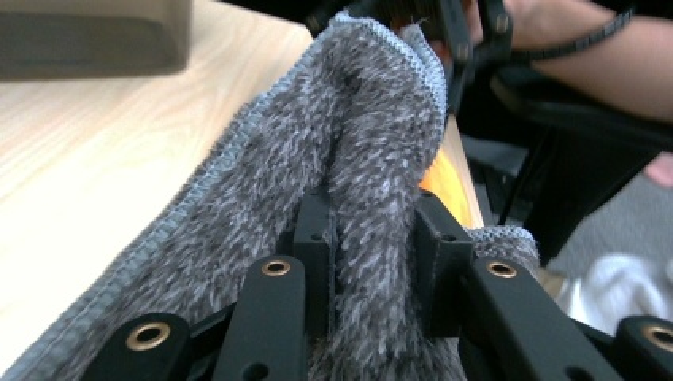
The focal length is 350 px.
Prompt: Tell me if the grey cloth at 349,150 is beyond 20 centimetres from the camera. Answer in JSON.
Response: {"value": false}

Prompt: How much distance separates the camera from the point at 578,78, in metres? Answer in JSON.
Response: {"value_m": 0.317}

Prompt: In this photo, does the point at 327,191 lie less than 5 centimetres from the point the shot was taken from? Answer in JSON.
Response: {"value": false}

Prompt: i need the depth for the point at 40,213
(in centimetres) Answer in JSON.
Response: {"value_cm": 18.0}

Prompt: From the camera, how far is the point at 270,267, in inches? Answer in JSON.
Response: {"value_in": 2.8}

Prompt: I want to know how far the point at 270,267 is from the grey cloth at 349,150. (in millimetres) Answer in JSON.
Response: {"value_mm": 38}

